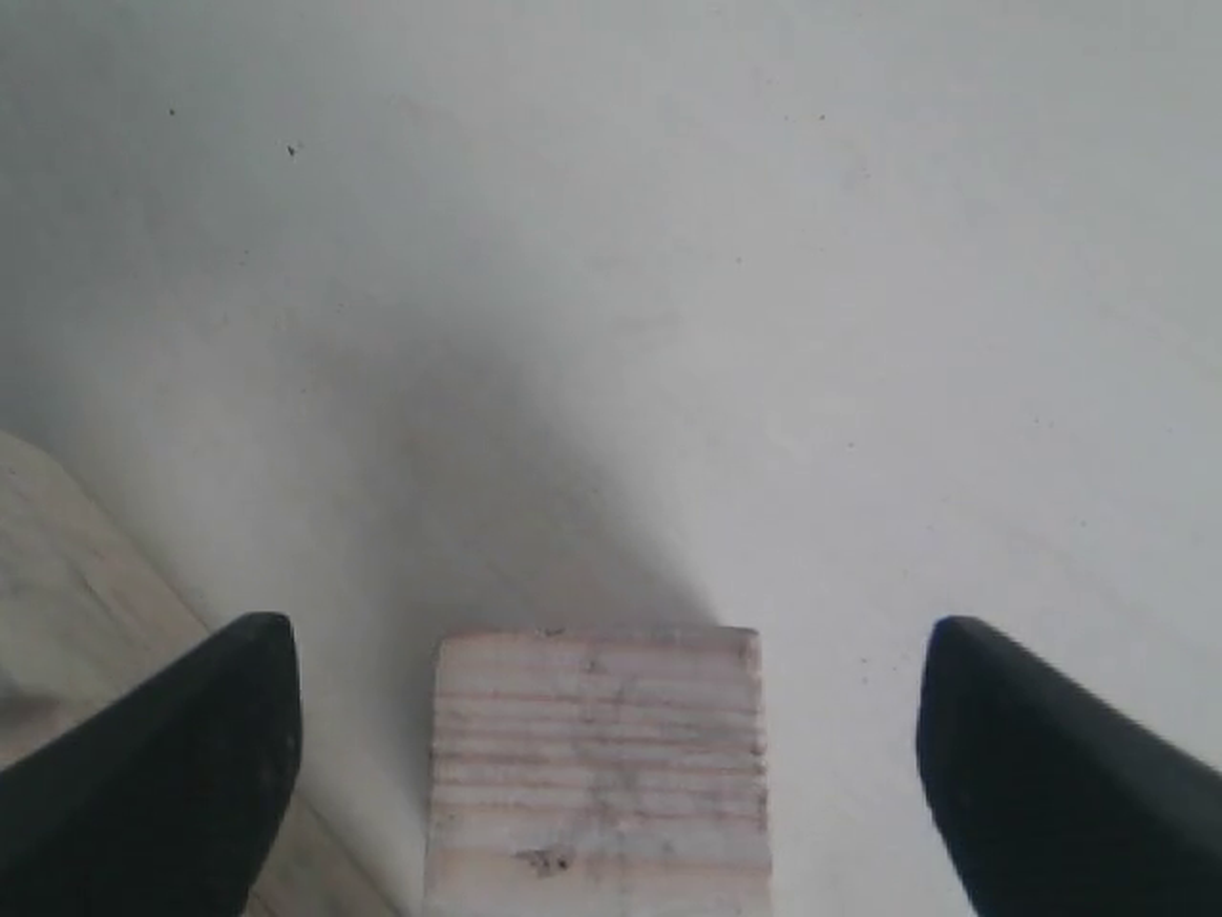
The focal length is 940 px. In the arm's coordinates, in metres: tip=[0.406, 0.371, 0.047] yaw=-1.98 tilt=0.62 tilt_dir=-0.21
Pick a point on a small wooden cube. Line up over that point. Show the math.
Small wooden cube: pixel (600, 788)
Spot straight below the gripper: (621, 671)
Offset right in the picture ≈ -0.003 m
Offset up in the picture ≈ -0.016 m
Picture right, in the arm's axes = (cos(yaw), sin(yaw)) = (cos(-1.98), sin(-1.98)) = (-0.398, -0.917)
Picture up, in the arm's axes = (-sin(yaw), cos(yaw)) = (0.917, -0.398)
Move = offset right * picture right + offset up * picture up = -0.003 * (-0.398, -0.917) + (-0.016) * (0.917, -0.398) = (-0.013, 0.009) m
New position = tip + move = (0.406, 0.371) + (-0.013, 0.009) = (0.393, 0.380) m
Length of the move = sqrt((-0.013)^2 + 0.009^2) = 0.016 m
Lined up before the move (within 0.02 m)? 0.016 < 0.02, so yes
